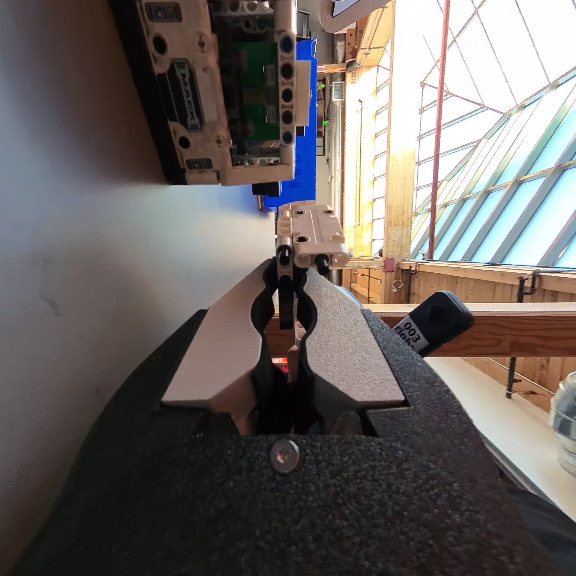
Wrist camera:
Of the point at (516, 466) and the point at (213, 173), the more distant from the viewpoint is the point at (516, 466).
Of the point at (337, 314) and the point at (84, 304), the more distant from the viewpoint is the point at (337, 314).
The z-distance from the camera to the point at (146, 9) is 86 mm.
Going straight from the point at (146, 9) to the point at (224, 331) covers 118 mm.
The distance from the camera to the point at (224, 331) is 86 mm.
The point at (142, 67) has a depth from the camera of 95 mm.
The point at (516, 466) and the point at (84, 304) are 2718 mm apart.
